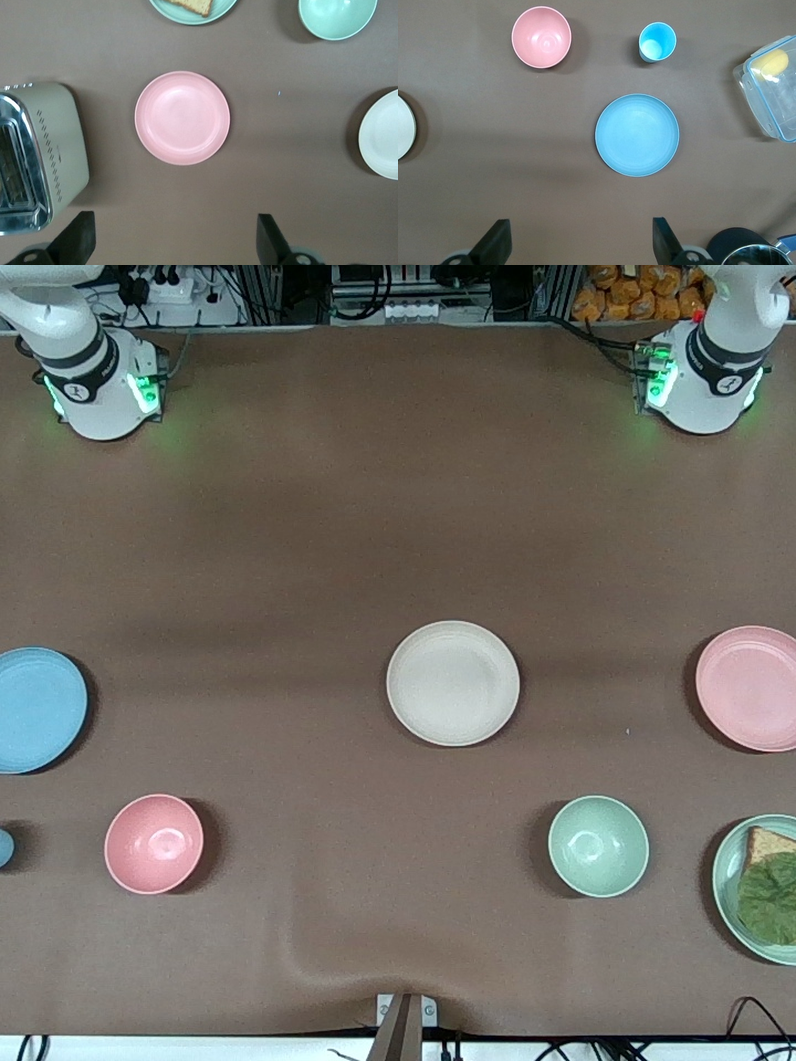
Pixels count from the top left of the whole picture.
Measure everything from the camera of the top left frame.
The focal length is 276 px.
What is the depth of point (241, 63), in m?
0.565
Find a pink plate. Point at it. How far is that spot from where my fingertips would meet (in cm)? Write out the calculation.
Where the fingertips would meet: at (176, 228), depth ≈ 16.4 cm
Pink plate: at (182, 116), depth ≈ 59.6 cm
Forward = object depth - fingertip depth = 59.6 - 16.4 = 43.2 cm
Right of the fingertips ≈ -1.4 cm
Down from the fingertips ≈ -7.9 cm
Straight-line distance = √(forward² + right² + down²) = √(43.2² + (-1.4)² + (-7.9)²) = 43.9 cm
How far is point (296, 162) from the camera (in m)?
0.603
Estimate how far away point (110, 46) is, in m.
0.571
